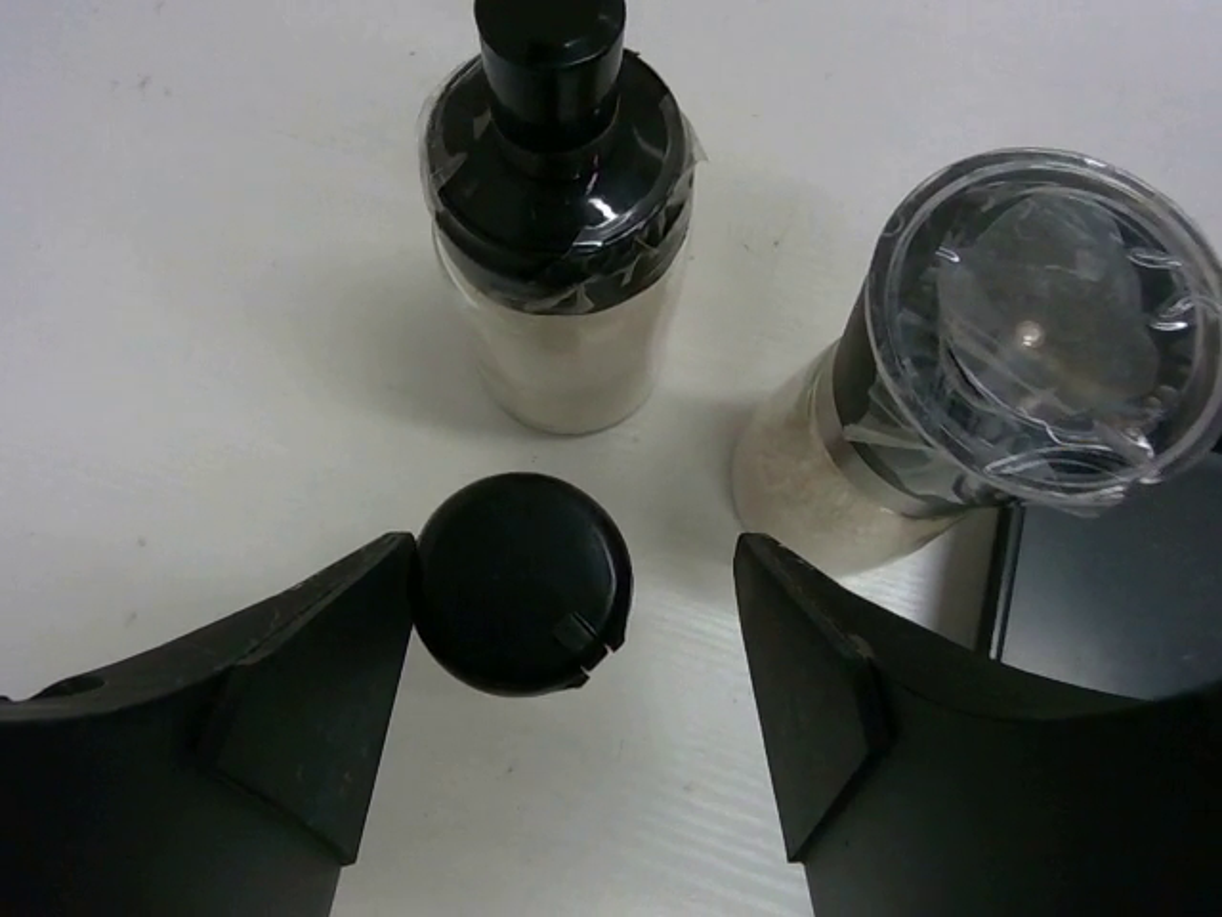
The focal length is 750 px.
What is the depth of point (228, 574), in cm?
24.0
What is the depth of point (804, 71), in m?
0.29
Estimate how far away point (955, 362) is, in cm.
11.8
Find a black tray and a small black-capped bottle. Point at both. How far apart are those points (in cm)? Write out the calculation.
Black tray: pixel (1117, 591), depth ≈ 24.2 cm
Small black-capped bottle: pixel (526, 583), depth ≈ 13.5 cm
Gap across the image ≈ 18.5 cm
Depth gap = 24.2 - 13.5 = 10.7 cm
Straight-line distance = √(gap across the image² + depth gap²) = √(18.5² + 10.7²) = 21.4 cm
